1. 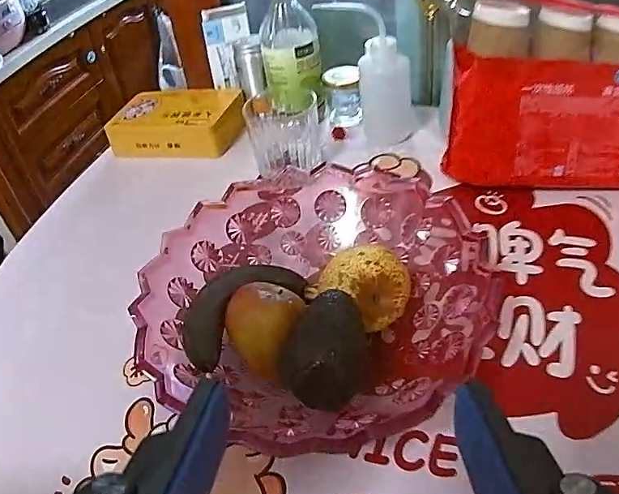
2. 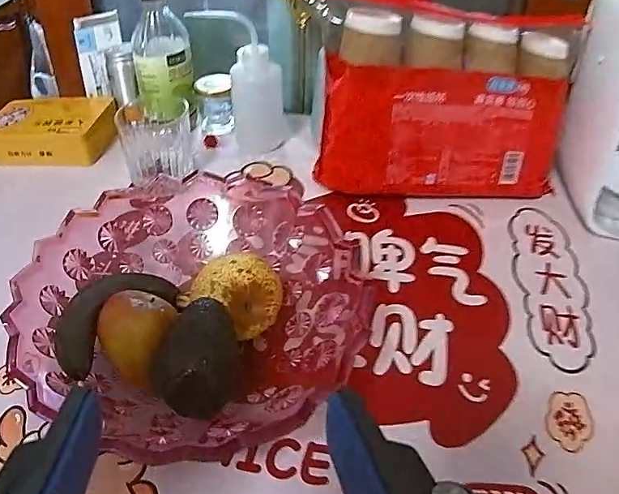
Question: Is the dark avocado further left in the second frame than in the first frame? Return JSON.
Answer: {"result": "yes"}

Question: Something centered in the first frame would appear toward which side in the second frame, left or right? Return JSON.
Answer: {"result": "left"}

